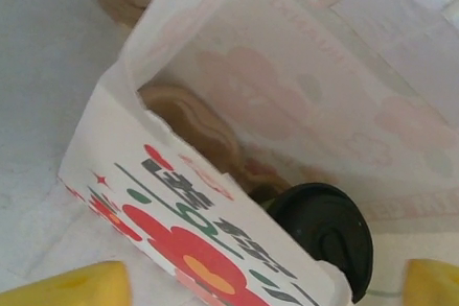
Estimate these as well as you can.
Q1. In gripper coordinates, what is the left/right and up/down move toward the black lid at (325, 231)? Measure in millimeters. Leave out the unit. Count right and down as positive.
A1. 41, 104

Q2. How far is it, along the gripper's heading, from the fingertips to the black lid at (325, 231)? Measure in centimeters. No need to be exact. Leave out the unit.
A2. 14

